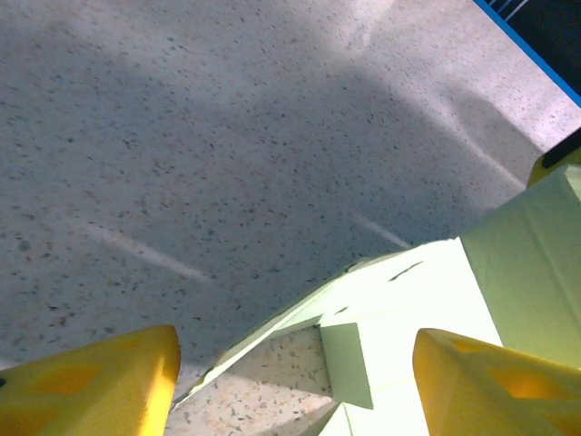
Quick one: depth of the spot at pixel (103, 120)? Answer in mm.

202 mm

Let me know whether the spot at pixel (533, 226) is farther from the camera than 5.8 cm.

yep

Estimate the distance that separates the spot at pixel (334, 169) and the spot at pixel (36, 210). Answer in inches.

7.1 in

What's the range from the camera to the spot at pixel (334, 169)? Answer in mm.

257 mm

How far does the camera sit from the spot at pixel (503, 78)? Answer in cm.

44.8 cm

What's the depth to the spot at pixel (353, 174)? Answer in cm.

26.3 cm

